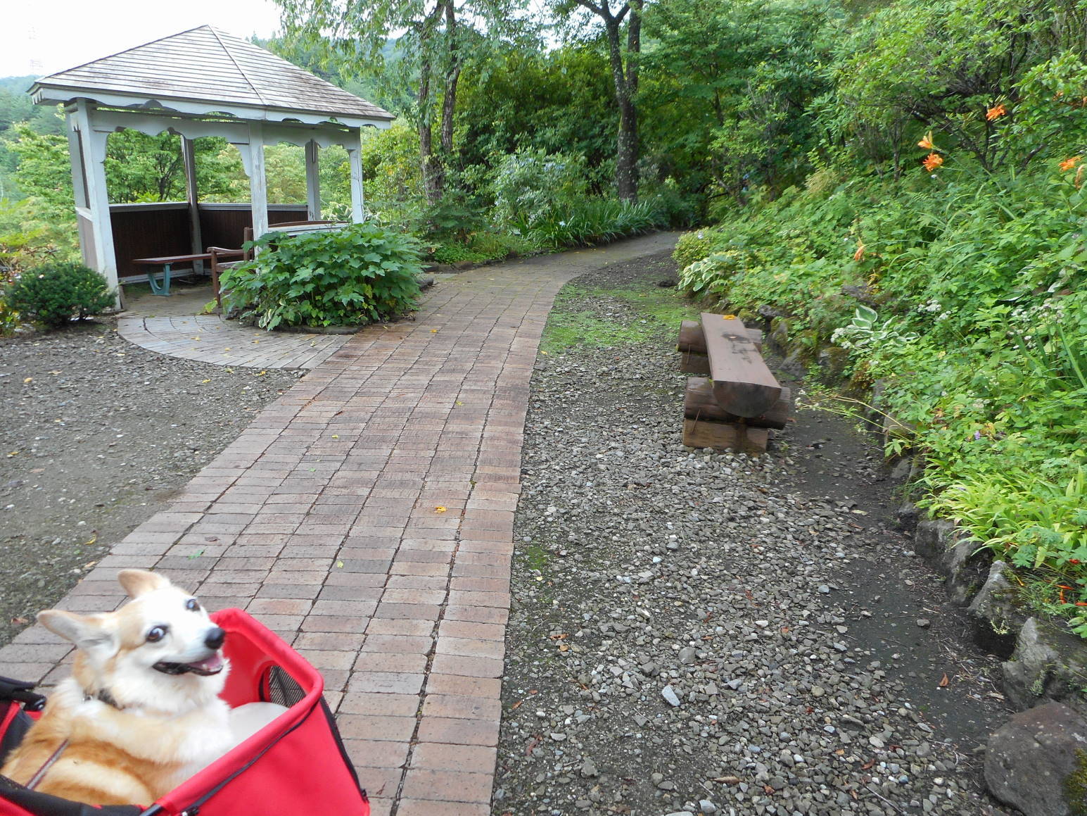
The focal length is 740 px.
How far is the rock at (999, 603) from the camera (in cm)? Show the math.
Edge pixels: (1009, 565), (977, 645)
Actual size ~ 35.0 cm
Size in pixels = sqrt((1009 - 977)**2 + (645 - 565)**2) = 86 px
Depth = focal length * actual size / size in pixels = 740 * 35.0 / 86 = 301.2 cm
